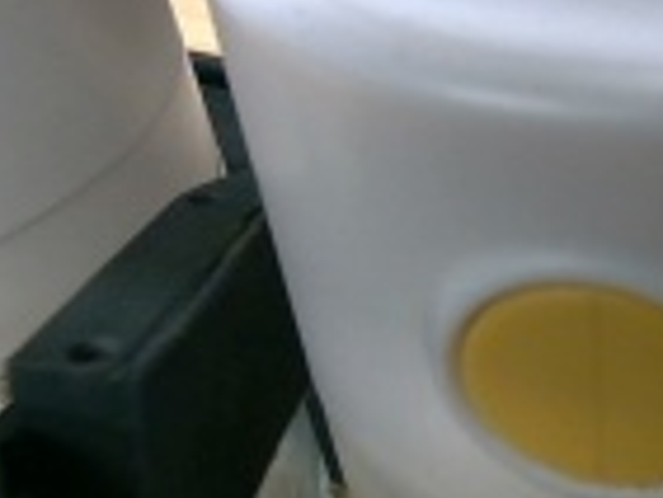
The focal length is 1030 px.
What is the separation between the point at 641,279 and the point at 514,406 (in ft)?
0.036

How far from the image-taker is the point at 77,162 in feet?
0.324

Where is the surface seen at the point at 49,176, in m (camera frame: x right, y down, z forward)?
(-0.024, -0.007, 0.097)

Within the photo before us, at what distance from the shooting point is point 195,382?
0.074 m

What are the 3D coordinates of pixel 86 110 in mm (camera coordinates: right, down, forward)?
(-21, -13, 98)

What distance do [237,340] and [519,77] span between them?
0.042m

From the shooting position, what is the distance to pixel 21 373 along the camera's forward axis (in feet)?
0.229

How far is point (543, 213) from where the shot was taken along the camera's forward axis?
44mm

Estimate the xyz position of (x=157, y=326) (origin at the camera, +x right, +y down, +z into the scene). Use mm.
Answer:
(-11, 5, 72)

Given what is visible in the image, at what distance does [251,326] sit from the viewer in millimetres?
81

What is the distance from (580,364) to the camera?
1.89 inches

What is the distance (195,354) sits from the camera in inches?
2.90

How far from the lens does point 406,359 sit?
54 mm

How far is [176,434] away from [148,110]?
4.1 centimetres

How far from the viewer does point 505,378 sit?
51 mm
